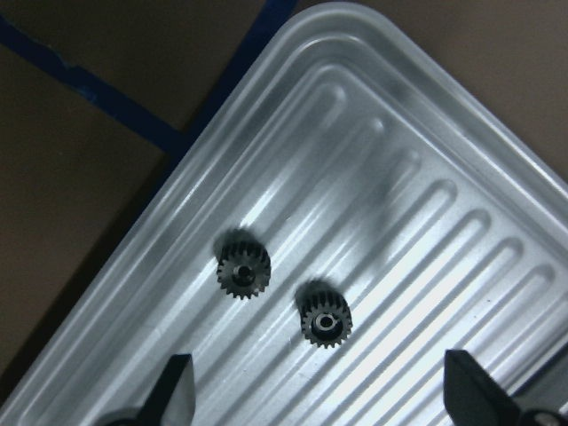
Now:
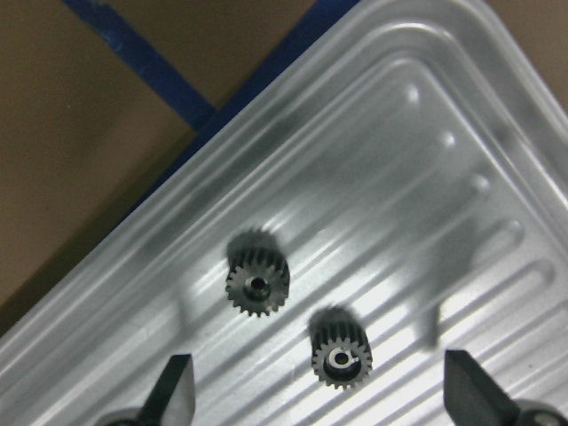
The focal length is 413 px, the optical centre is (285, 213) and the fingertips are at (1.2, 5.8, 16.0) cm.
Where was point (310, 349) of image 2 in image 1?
[299, 319]
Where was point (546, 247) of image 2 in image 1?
[478, 197]
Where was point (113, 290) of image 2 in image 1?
[125, 300]
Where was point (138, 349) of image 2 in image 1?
[155, 346]
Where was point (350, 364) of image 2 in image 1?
[334, 325]
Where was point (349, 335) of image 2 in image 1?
[328, 301]
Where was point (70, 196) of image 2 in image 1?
[75, 228]
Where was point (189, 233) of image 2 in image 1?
[180, 241]
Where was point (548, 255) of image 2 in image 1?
[481, 203]
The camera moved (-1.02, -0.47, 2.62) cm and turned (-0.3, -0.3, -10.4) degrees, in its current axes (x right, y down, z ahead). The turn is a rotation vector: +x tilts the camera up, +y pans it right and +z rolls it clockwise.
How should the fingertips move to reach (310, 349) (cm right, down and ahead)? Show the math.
Same point in image 1: (299, 319)
Lens distortion: small
Corrected for the turn = (299, 319) rotated by (0.3, 0.3, 10.4) degrees = (282, 318)
Disparity in y = 318 − 349 = -31 px
Pixels from centre = 318 − 213 = 105 px
Depth = (focal length × move down − pixels from centre × move ahead) / disparity = (413 × (-0.47) − 105 × 2.62) / (-31) = (-194.11 − 275.1) / (-31) = -469.21 / (-31) = 15.1 cm
Right of the camera = (x − centre x) × depth / focal length = (310 − 285) × 15.1 / 413 = 0.9 cm
Down from the camera = (y − centre y) × depth / focal length = (349 − 213) × 15.1 / 413 = 5.0 cm
Offset = (right, down, depth) − fingertips = (0.9, 5.0, 15.1) − (1.2, 5.8, 16.0) = (-0.3, -0.8, -0.9) cm
Between the fingers? yes
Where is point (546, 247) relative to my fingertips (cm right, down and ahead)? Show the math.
Same point in image 1: (478, 197)
Lens distortion: small
Corrected for the turn = (478, 197) rotated by (0.3, 0.3, 10.4) degrees = (481, 230)
Disparity in x = 481 − 546 = -65 px
Pixels from centre = 481 − 285 = 196 px
Depth = (focal length × move right − pixels from centre × move ahead) / disparity = (413 × (-1.02) − 196 × 2.62) / (-65) = (-421.26 − 513.52) / (-65) = -934.78 / (-65) = 14.4 cm
Right of the camera = (x − centre x) × depth / focal length = (546 − 285) × 14.4 / 413 = 9.1 cm
Down from the camera = (y − centre y) × depth / focal length = (247 − 213) × 14.4 / 413 = 1.2 cm
Offset = (right, down, depth) − fingertips = (9.1, 1.2, 14.4) − (1.2, 5.8, 16.0) = (7.9, -4.6, -1.6) cm
Between the fingers? no
